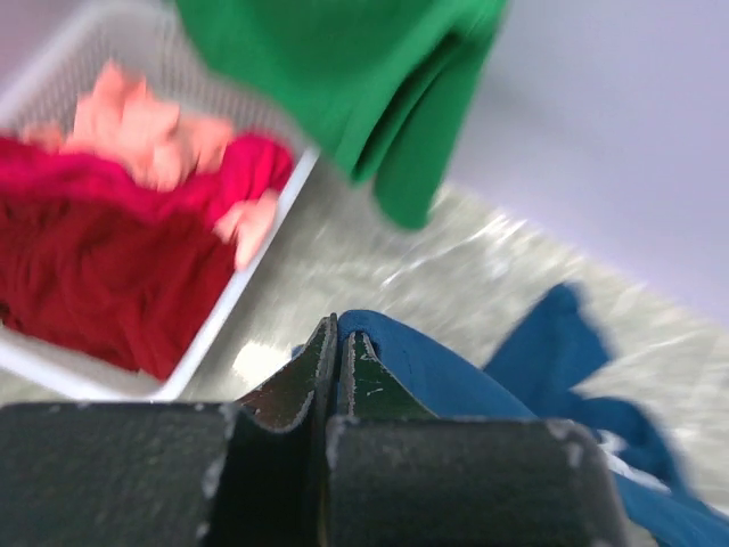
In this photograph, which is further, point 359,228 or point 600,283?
point 600,283

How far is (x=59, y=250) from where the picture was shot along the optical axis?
34.7 centimetres

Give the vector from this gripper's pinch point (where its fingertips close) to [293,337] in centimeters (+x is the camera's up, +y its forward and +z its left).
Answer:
(-4.8, 33.1, 6.9)

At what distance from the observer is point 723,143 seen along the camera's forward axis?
1.203ft

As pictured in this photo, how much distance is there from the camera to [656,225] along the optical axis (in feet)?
1.574

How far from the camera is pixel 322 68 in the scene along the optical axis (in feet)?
1.147

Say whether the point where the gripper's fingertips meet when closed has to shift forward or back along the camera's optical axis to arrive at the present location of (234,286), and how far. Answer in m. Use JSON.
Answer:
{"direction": "forward", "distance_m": 0.226}

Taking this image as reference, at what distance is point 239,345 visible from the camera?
0.467 m

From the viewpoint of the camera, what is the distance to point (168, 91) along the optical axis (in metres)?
0.508

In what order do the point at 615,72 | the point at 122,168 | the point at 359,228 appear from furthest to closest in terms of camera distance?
the point at 359,228 > the point at 122,168 > the point at 615,72

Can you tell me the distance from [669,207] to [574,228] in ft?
0.355

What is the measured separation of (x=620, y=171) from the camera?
43.8 cm

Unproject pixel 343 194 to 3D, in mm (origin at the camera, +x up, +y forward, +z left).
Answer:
(98, 535, 23)

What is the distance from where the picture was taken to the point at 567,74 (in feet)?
1.223

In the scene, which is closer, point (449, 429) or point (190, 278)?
point (449, 429)

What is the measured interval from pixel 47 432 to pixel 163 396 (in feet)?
1.142

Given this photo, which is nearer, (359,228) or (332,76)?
(332,76)

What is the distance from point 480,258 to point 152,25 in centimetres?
43.9

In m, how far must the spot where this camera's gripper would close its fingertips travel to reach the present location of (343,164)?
0.238

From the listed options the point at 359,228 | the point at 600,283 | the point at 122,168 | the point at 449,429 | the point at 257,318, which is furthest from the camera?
the point at 600,283

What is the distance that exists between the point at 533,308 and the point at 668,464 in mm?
220

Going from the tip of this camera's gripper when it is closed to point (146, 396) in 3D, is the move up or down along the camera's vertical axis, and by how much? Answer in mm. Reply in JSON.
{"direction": "down", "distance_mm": 76}

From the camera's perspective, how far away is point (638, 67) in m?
0.343

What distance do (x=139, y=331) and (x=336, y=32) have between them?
272 mm

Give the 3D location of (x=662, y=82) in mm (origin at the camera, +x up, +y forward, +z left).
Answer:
(151, 344, -234)

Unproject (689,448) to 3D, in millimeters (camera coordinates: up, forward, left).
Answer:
(-209, 535, -396)

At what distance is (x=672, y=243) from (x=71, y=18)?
0.659m
